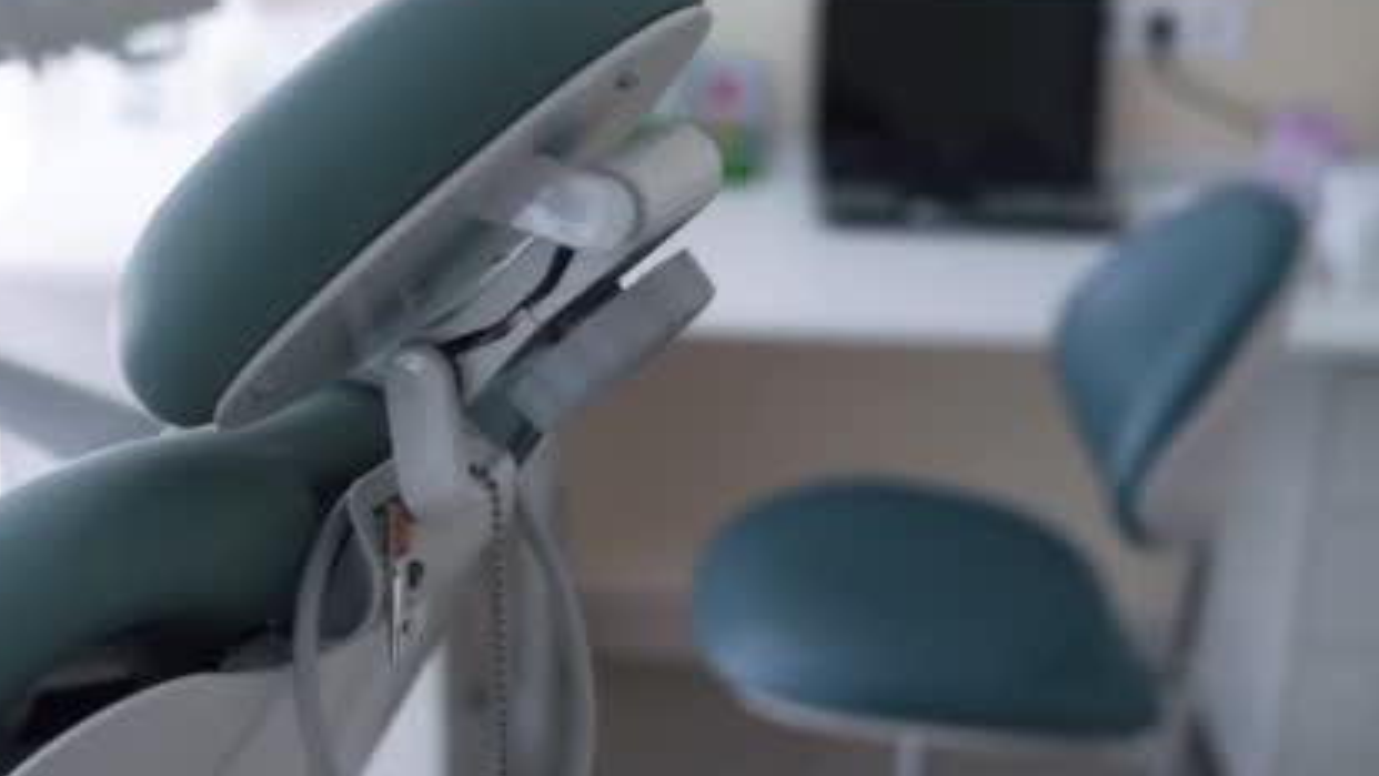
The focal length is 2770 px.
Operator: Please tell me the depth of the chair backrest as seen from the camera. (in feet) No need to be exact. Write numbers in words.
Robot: Nine feet.
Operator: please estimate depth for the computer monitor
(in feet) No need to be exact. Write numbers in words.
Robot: Eleven feet.
